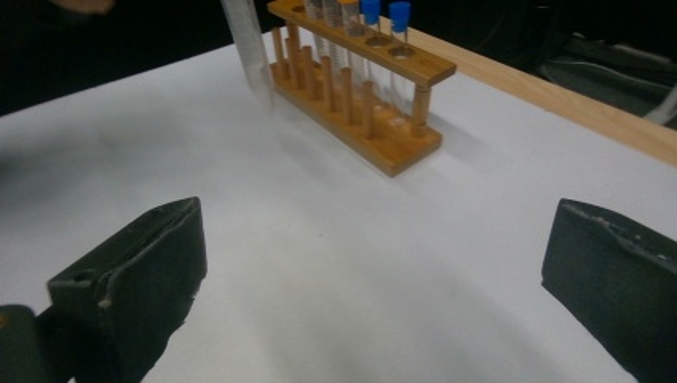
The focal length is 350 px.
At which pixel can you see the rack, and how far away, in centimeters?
[376,139], 32.8 centimeters

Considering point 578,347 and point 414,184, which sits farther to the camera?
point 414,184

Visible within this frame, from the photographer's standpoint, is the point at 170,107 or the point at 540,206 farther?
the point at 170,107

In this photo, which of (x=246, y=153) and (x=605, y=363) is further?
(x=246, y=153)

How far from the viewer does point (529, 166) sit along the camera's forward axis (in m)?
0.315

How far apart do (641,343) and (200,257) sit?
0.297 feet

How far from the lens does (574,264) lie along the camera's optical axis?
7.7 cm

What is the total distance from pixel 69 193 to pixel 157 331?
325 mm

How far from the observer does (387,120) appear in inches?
13.67

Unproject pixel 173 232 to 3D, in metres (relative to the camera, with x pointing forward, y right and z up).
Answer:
(0.070, -0.033, -0.008)

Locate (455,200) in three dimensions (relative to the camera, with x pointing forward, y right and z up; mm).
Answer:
(290, 99, -8)

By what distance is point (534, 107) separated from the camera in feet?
1.244

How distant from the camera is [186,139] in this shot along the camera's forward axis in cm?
36.3

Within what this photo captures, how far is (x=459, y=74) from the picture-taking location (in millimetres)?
435

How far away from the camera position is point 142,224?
71mm

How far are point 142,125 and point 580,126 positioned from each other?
466 millimetres

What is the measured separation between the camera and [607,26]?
1734 millimetres

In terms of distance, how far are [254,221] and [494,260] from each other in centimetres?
18.5
